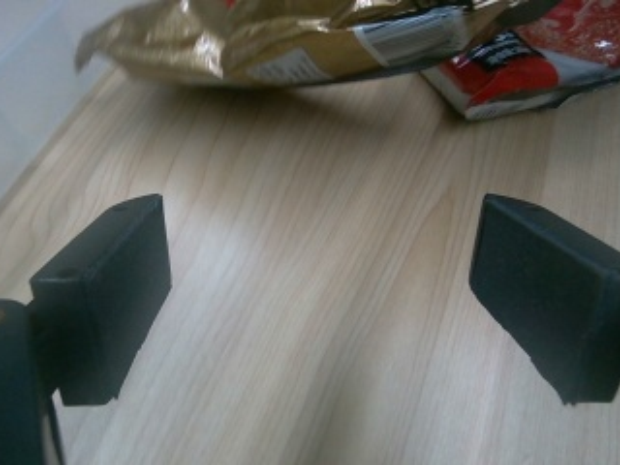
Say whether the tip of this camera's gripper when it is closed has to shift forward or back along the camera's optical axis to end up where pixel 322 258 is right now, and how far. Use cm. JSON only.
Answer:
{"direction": "forward", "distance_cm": 6.5}

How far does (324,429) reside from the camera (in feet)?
0.455

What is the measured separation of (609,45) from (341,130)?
0.425 feet

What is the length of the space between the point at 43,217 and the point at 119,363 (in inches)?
5.22

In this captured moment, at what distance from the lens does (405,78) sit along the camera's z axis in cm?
23.6

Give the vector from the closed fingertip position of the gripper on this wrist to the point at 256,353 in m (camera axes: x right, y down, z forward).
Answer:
(-0.020, 0.048, 0.043)

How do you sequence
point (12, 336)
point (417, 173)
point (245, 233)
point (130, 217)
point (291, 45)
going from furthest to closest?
1. point (417, 173)
2. point (245, 233)
3. point (291, 45)
4. point (130, 217)
5. point (12, 336)

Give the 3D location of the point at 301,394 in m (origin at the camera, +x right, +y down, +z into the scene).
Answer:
(-0.003, 0.056, 0.144)

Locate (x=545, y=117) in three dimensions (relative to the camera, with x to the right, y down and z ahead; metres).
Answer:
(0.122, -0.060, 0.222)

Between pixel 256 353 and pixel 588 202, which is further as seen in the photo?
pixel 588 202

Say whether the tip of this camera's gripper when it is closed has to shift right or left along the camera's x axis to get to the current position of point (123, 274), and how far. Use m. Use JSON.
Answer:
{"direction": "left", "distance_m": 0.037}

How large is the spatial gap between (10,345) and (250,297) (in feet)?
0.347

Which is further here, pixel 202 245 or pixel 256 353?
pixel 202 245

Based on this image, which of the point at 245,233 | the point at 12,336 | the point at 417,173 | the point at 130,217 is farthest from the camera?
the point at 417,173

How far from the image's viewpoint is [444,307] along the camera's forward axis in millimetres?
163

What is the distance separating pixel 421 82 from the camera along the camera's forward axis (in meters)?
0.234

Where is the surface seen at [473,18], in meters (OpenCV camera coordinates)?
(0.053, -0.069, 0.137)

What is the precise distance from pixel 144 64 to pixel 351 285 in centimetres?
12.6

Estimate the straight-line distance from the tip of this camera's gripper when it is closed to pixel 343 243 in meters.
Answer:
0.072

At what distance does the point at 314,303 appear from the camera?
16.2 centimetres

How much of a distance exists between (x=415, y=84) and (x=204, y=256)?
150 millimetres

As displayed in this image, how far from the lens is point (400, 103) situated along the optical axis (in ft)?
0.736

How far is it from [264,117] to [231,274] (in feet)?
0.297

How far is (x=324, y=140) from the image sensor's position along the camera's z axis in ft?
0.684

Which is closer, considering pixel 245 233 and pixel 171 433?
pixel 171 433

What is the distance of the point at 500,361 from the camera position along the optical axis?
0.502 feet

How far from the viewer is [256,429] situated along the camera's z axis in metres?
0.138
